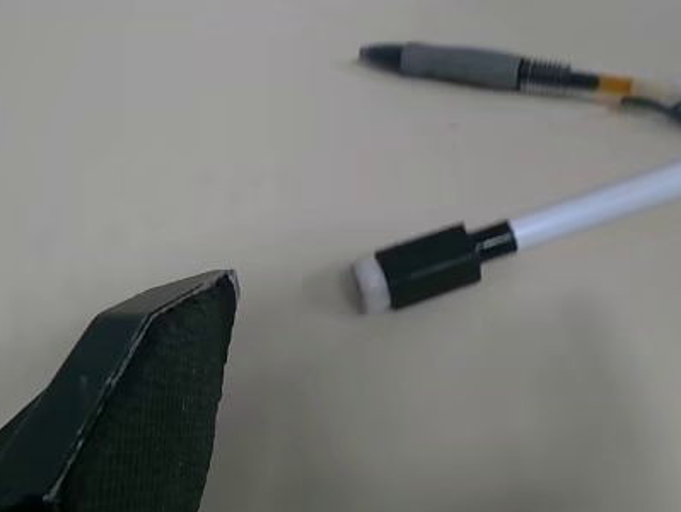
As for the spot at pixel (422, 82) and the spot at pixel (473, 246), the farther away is the spot at pixel (422, 82).
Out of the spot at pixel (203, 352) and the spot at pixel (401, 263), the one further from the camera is the spot at pixel (401, 263).
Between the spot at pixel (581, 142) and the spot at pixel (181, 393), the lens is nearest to the spot at pixel (181, 393).
